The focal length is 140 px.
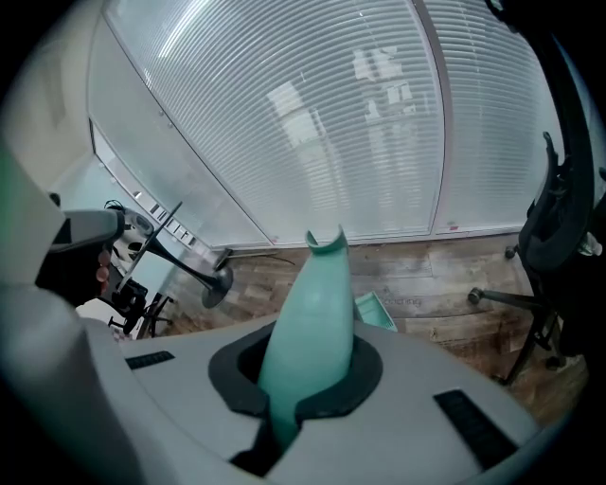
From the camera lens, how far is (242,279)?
1117mm

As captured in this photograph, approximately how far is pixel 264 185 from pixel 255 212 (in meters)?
0.25

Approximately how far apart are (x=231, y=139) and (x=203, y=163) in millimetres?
266

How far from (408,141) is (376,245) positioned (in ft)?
1.91

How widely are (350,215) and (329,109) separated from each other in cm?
50.2

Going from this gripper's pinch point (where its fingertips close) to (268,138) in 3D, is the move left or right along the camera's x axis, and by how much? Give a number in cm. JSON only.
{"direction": "left", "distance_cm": 13.8}

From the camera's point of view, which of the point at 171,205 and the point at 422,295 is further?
the point at 171,205

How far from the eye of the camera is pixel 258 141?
0.54m

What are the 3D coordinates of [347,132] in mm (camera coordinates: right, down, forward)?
(164, -393, 432)

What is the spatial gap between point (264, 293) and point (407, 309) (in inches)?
33.53

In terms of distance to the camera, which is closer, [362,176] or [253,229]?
[362,176]

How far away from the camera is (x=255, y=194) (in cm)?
79.4

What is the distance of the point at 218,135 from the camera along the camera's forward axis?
1.762 ft

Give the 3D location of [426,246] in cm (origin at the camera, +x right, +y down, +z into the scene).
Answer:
(70.3, 3.4, 66.1)

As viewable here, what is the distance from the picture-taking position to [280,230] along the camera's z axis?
1.01 meters

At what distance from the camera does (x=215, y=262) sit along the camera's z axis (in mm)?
1437

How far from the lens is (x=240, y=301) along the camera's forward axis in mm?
980

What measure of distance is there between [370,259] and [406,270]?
0.21 meters

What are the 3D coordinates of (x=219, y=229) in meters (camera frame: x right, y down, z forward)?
(-0.785, -0.104, 1.233)

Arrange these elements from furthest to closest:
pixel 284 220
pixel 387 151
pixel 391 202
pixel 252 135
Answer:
pixel 284 220 > pixel 391 202 > pixel 252 135 > pixel 387 151

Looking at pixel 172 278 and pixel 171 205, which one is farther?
pixel 172 278

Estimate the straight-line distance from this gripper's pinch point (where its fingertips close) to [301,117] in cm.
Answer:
60.1

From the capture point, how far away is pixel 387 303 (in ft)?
1.96

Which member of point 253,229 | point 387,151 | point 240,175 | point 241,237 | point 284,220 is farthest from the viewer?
point 241,237

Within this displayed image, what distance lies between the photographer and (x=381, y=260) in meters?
0.74

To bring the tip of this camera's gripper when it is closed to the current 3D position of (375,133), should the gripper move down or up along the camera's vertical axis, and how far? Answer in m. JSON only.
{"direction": "up", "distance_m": 0.435}

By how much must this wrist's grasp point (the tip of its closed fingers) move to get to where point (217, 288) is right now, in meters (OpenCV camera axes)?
(-0.777, 0.386, 1.059)
